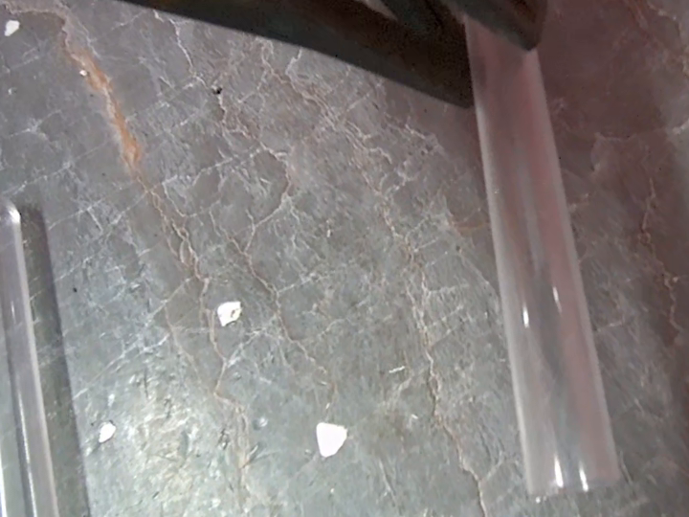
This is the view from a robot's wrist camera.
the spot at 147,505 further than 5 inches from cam Yep.
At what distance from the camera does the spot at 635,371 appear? 6.3 inches.
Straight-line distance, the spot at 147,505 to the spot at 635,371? 5.3 inches.
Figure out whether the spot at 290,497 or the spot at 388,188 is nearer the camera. The spot at 290,497.
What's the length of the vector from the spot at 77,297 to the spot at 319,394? 3.3 inches.
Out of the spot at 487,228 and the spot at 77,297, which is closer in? The spot at 487,228.
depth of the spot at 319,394 7.4 inches.
